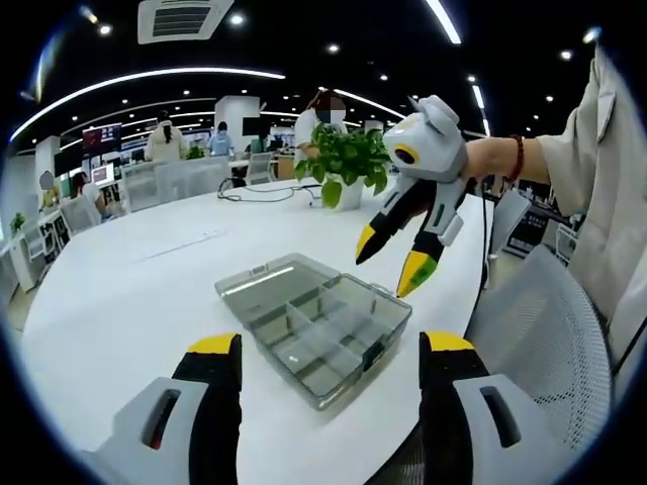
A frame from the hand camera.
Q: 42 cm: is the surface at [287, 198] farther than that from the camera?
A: yes
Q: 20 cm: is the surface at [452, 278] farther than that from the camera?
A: yes
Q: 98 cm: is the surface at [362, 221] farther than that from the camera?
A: no
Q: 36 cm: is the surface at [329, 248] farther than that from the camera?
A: yes
